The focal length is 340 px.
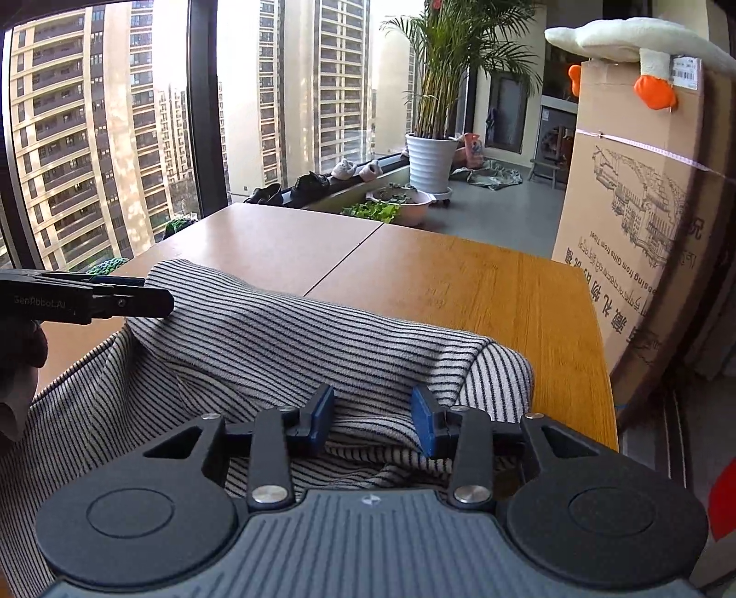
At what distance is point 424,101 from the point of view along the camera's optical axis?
68.75 inches

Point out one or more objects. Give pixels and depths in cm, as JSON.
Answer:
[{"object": "potted palm", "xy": [434, 137], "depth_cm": 183.8}]

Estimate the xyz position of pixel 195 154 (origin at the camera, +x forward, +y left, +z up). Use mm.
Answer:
(935, 576, 517)

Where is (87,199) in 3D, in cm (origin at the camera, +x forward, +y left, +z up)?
(72.5, 85.3, 33.8)

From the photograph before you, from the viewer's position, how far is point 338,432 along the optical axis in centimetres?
13.4

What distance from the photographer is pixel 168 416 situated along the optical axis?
149 millimetres

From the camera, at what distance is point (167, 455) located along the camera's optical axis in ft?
0.226

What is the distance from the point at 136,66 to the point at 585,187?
1.354 metres

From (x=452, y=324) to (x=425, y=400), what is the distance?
169 millimetres

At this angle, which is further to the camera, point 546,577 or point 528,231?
point 528,231

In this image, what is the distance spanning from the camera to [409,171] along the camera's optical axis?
2.030 metres

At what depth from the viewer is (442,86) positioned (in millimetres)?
1659

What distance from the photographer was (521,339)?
257mm

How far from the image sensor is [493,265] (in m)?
0.356

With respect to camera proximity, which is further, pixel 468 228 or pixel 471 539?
pixel 468 228

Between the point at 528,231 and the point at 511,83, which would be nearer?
the point at 528,231

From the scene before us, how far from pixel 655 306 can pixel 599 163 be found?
1.220ft

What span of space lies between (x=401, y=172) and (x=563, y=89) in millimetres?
2658
